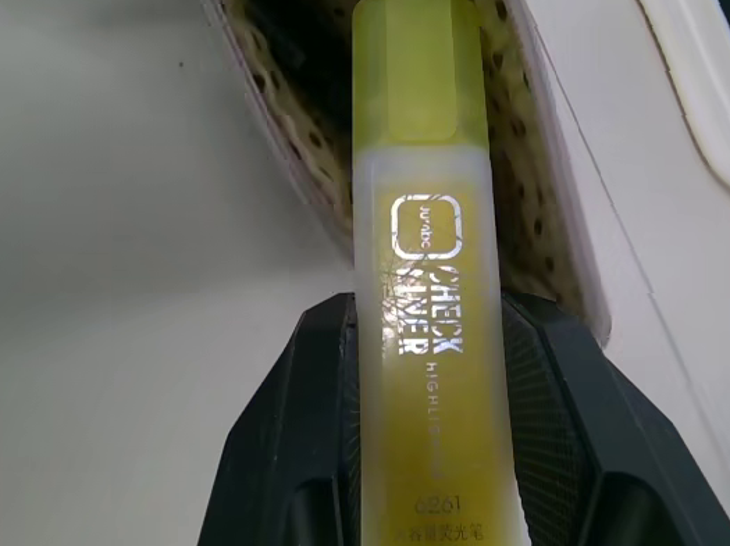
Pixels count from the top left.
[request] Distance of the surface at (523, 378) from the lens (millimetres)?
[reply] 79 mm.
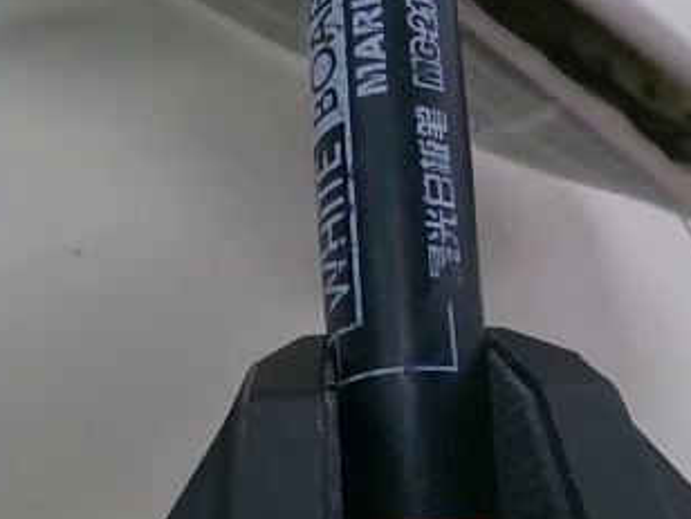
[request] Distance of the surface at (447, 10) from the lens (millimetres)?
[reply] 101 mm.
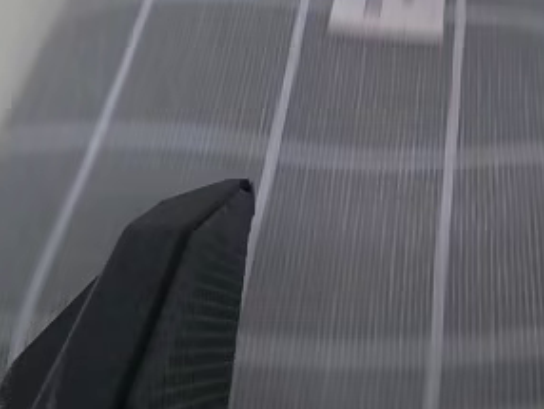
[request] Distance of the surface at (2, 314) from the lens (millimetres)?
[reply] 131 mm.
